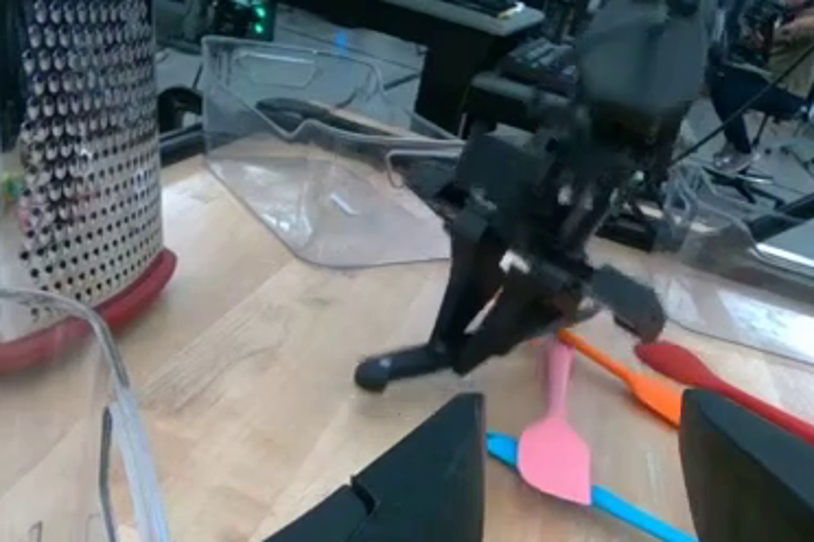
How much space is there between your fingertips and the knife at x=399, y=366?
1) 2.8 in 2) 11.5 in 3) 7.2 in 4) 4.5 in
2

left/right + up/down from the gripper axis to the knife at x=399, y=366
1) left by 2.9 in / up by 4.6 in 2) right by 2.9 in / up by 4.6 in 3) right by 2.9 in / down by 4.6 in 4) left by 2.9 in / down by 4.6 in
4

